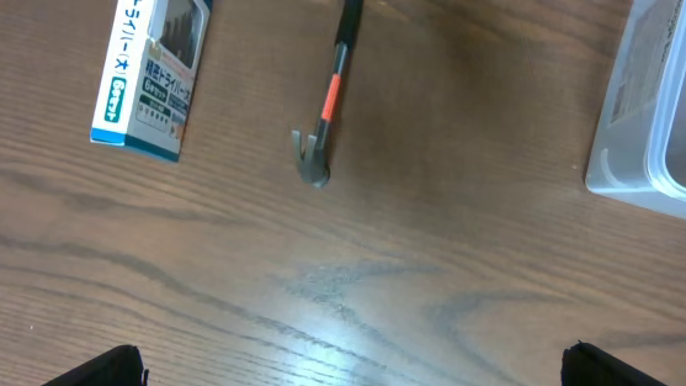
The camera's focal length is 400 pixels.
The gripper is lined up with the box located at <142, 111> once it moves 5.5 inches left and 1.0 inches up.
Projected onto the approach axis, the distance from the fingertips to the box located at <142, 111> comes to 7.3 inches.
